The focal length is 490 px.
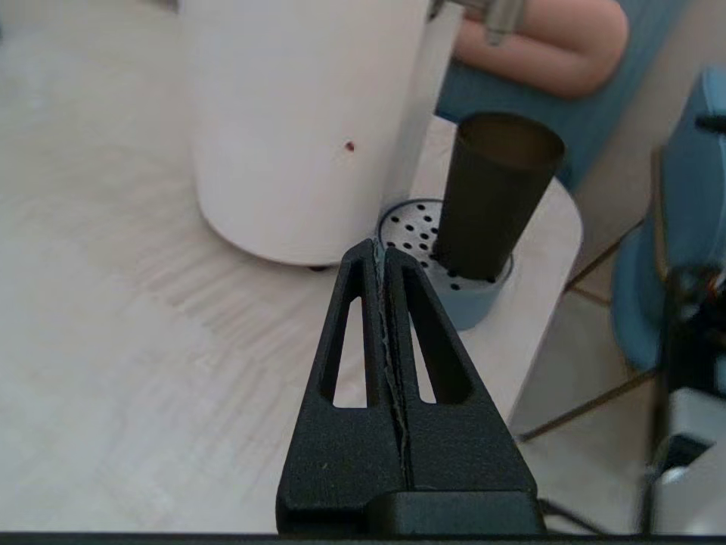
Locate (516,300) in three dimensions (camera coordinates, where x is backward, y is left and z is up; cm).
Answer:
(-47.6, -14.3, -2.7)

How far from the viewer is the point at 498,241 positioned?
0.38 m

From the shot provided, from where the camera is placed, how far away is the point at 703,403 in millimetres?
481

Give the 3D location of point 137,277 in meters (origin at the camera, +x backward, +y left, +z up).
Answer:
(-0.422, 0.200, -0.004)

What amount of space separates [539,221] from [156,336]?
42.7 cm

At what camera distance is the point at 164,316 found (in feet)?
1.30

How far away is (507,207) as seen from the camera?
0.35 m

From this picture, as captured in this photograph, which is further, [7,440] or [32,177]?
[32,177]

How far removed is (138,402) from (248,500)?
0.11 meters

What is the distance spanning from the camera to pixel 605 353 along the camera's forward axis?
139.2 centimetres

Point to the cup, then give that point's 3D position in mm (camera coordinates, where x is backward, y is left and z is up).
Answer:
(494, 192), at (-347, -90, 55)

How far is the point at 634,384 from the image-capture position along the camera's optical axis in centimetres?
98.4

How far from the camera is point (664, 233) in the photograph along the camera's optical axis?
0.94 meters

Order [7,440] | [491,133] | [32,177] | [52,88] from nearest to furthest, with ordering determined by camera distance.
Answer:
[7,440] → [491,133] → [32,177] → [52,88]

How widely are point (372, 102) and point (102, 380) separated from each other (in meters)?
0.28

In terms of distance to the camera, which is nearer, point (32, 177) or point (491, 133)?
point (491, 133)

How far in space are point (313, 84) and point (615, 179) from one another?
129.7cm

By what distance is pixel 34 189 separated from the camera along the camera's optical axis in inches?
19.24
